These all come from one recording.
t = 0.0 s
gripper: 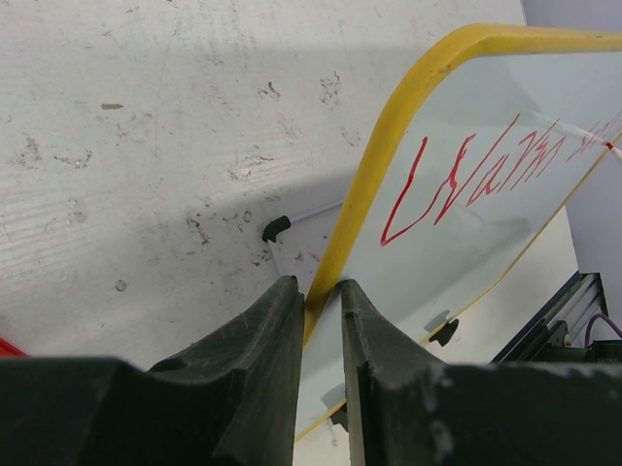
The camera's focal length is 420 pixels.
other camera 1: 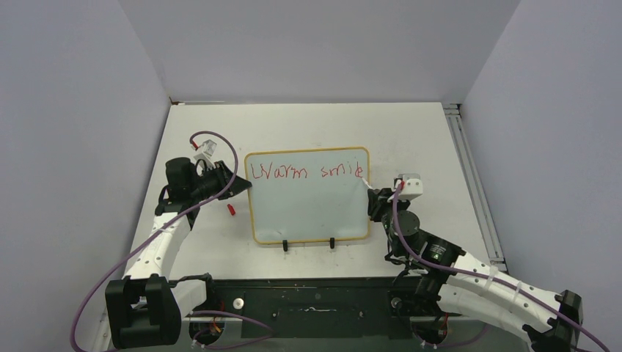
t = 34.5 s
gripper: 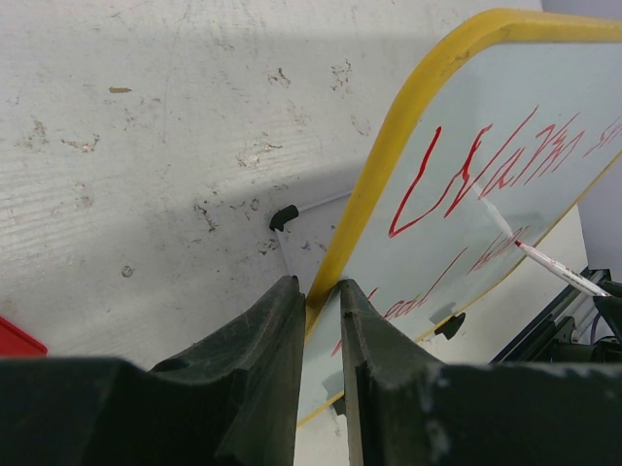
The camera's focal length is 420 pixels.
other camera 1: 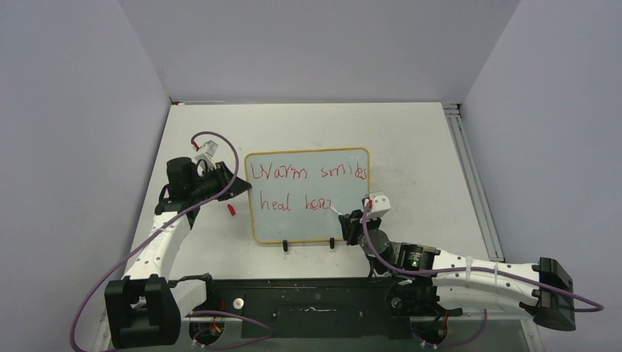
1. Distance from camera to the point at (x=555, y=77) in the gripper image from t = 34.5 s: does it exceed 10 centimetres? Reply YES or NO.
YES
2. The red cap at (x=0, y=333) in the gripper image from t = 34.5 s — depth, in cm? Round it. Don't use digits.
twenty-one centimetres
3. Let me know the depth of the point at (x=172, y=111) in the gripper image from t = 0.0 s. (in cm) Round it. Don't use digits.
twenty-nine centimetres
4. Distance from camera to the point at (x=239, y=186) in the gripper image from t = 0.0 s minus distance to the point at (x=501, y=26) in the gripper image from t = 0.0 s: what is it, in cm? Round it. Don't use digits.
twenty centimetres
